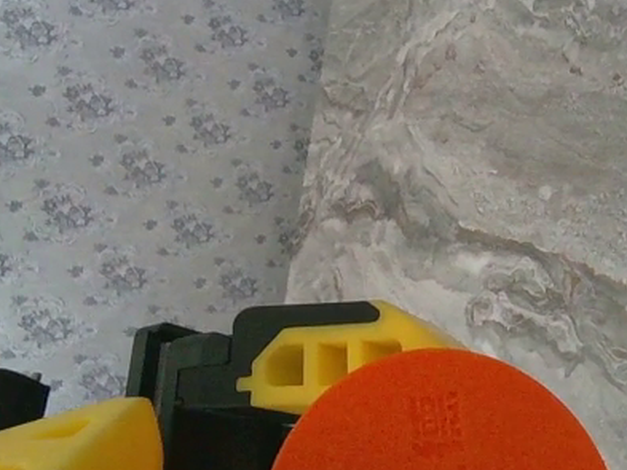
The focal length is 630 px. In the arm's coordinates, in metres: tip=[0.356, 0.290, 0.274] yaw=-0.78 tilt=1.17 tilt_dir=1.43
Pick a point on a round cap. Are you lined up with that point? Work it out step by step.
Round cap: at (442, 466)
Where the gripper would land if lowered vertically: (403, 424)
Offset right in the picture ≈ 0.012 m
Offset up in the picture ≈ -0.005 m
Picture right, in the arm's axes = (cos(yaw), sin(yaw)) = (cos(-0.78), sin(-0.78)) = (0.711, -0.703)
Picture up, in the arm's axes = (-sin(yaw), cos(yaw)) = (0.703, 0.711)
Move = offset right * picture right + offset up * picture up = 0.012 * (0.711, -0.703) + (-0.005) * (0.703, 0.711) = (0.005, -0.012) m
New position = tip + move = (0.356, 0.290) + (0.005, -0.012) = (0.361, 0.278) m
Distance to move = sqrt(0.005^2 + (-0.012)^2) = 0.013 m
Lined up (within 0.02 m)? 0.013 < 0.02, so yes
